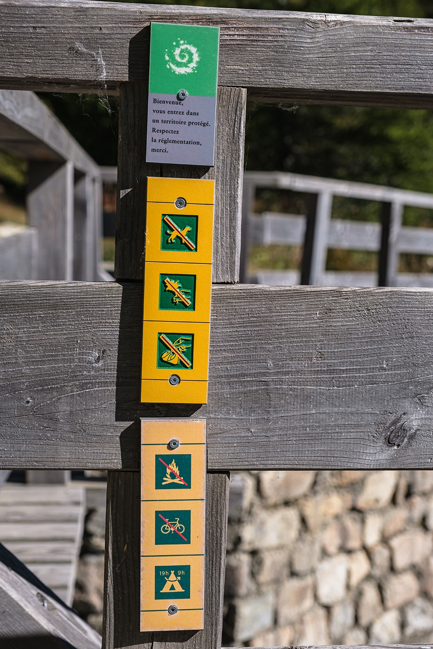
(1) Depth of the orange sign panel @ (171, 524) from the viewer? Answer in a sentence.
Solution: The orange sign panel @ (171, 524) has a depth from the camera of 106 centimeters.
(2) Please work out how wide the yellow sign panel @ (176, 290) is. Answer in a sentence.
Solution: From the image, the width of the yellow sign panel @ (176, 290) is estimated at 7 centimeters.
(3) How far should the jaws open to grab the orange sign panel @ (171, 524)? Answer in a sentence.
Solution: The real-world width of the orange sign panel @ (171, 524) is close to 7 centimeters.
